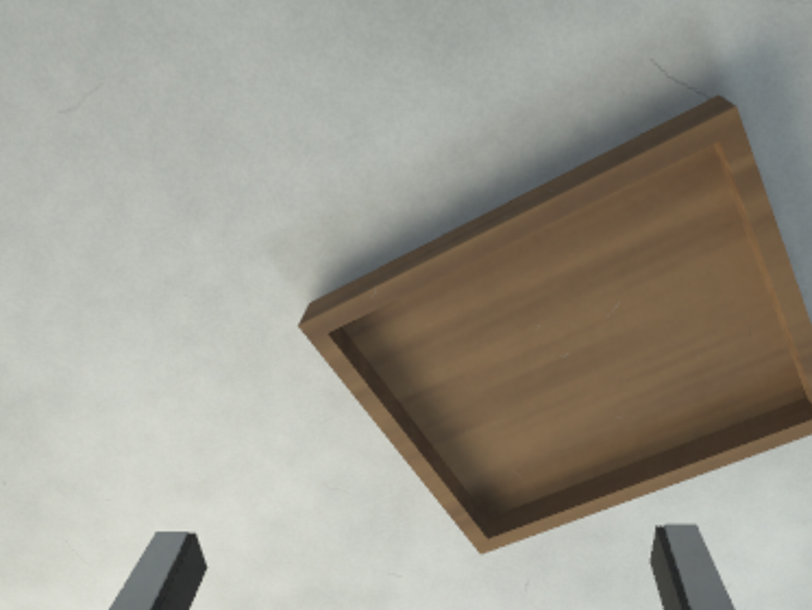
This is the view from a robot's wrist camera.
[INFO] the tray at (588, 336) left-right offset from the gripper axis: Right: 3.6 centimetres
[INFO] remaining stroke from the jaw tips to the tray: 5.2 centimetres
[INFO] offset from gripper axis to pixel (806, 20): Right: 7.2 centimetres / up: 8.0 centimetres
